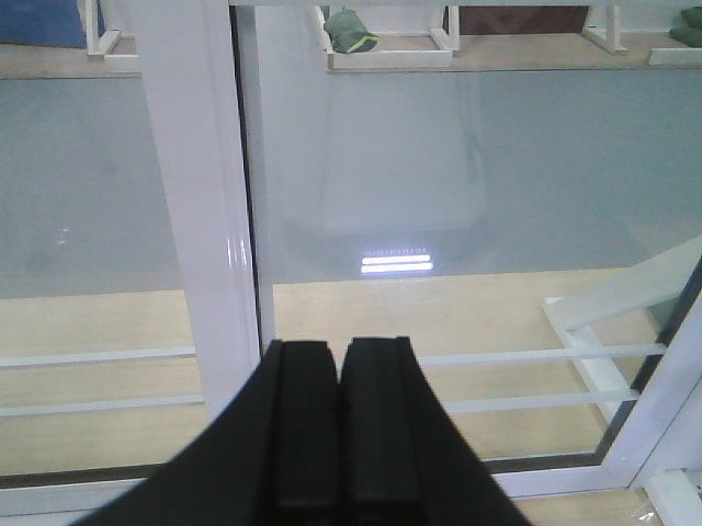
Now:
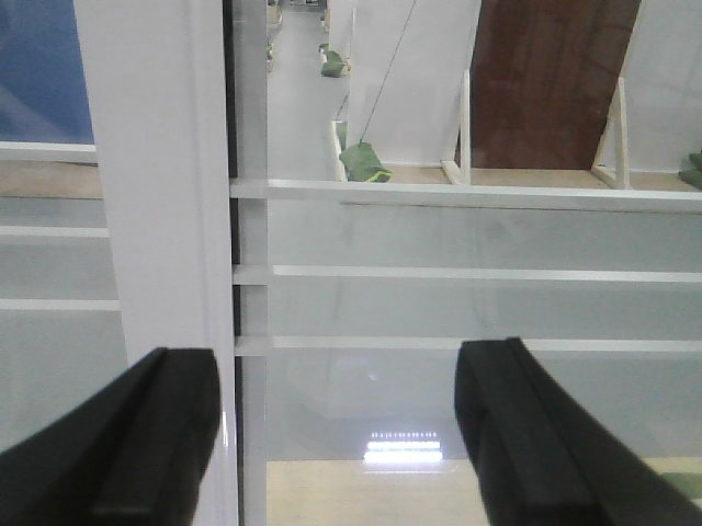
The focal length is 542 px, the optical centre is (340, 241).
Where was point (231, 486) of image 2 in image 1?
[237, 162]
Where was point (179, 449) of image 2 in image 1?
on the gripper
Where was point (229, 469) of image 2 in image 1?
[234, 142]
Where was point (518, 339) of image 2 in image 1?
on the gripper
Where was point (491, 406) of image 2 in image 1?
on the gripper
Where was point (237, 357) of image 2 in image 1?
[232, 4]
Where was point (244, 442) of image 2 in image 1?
[245, 110]
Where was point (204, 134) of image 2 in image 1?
out of view
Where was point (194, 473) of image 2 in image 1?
on the gripper
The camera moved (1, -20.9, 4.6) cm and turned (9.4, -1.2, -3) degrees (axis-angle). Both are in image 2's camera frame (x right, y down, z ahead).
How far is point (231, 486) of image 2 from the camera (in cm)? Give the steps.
Same point in image 1: (237, 162)
Lens distortion: small
Corrected for the turn = (237, 162) rotated by (-9.4, 1.2, 3) degrees = (252, 247)
Shift in y = 247 - 486 = -239 px
Pixels from centre = 247 - 241 = 6 px
Depth = (focal length · move down - pixels from centre · move ahead) / shift = (542 · (-20.9) - 6 · 4.6) / (-239) = (-11327.8 - 27.6) / (-239) = -11355.4 / (-239) = 47.5 cm
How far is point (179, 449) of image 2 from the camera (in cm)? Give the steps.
Same point in image 1: it moves with the camera, so can't triangulate
Depth ≈ 8.6 cm
